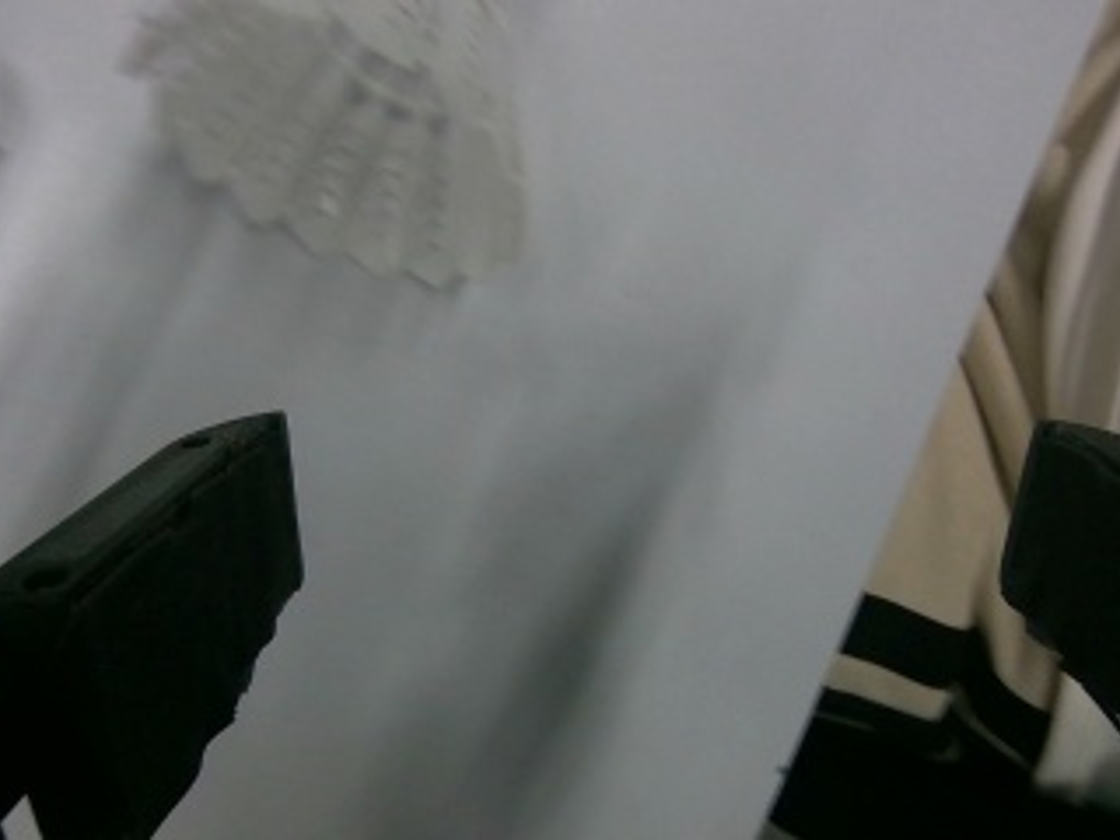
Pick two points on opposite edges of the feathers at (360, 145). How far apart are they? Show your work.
True size ≈ 6.8 cm
Edge pixels: (173, 145), (519, 145)
Size in the image = 519 - 173 = 346 px
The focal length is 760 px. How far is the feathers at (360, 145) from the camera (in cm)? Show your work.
Depth = focal length · true size / size in the image = 760 · 6.8 / 346 = 14.9 cm
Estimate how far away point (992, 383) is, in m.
0.225
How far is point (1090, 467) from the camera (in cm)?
7.9
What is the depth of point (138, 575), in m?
0.065
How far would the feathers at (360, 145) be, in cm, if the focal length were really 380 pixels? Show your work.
Depth = focal length · true size / size in the image = 380 · 6.8 / 346 = 7.5 cm
